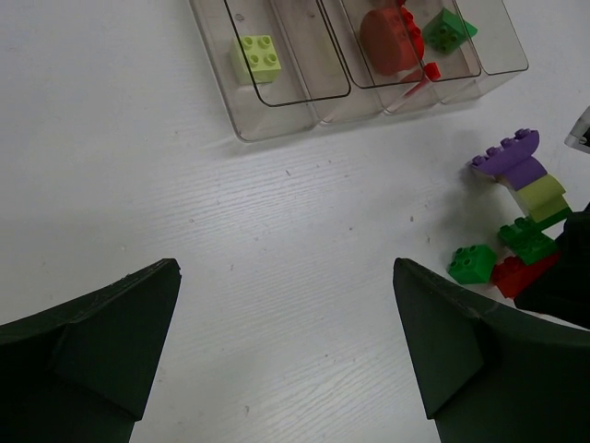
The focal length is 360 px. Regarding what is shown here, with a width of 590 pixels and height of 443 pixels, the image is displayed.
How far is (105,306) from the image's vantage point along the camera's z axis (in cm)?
9.5

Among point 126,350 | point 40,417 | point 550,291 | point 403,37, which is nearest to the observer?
point 40,417

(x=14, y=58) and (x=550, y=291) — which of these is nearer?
(x=14, y=58)

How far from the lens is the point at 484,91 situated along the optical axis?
0.408 m

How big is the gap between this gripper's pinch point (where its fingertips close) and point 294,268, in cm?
14.1

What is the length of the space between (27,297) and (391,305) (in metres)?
0.268

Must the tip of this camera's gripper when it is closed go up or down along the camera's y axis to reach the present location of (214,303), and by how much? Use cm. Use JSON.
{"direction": "down", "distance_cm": 3.9}

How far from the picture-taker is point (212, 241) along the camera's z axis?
0.267 m

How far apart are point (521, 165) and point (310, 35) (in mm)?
242

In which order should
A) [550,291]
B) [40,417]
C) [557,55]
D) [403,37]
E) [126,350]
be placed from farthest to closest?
[557,55], [403,37], [550,291], [126,350], [40,417]

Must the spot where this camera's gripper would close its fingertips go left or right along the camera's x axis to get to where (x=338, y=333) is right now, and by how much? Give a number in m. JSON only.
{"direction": "right", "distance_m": 0.039}

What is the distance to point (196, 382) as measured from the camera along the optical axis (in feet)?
0.798

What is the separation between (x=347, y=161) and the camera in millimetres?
332

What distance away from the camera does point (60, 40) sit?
253mm

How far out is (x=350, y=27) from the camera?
36.5cm

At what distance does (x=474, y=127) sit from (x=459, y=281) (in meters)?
0.185

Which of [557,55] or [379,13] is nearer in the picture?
[379,13]

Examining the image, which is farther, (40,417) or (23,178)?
(23,178)

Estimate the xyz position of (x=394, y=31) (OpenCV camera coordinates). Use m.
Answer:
(0.090, -0.181, 0.333)

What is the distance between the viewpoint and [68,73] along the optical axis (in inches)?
9.88

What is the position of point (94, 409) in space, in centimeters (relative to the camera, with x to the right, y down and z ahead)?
(-5.1, 4.6, 9.0)

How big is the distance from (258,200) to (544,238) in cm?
26.5

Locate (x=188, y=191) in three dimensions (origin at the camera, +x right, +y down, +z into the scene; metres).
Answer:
(-0.081, -0.026, 0.268)

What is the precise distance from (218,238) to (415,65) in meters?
0.242

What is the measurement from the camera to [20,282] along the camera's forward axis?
0.707 feet

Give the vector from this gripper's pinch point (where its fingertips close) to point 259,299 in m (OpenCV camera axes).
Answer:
(-0.023, 0.039, 0.123)

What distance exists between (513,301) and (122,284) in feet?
1.273
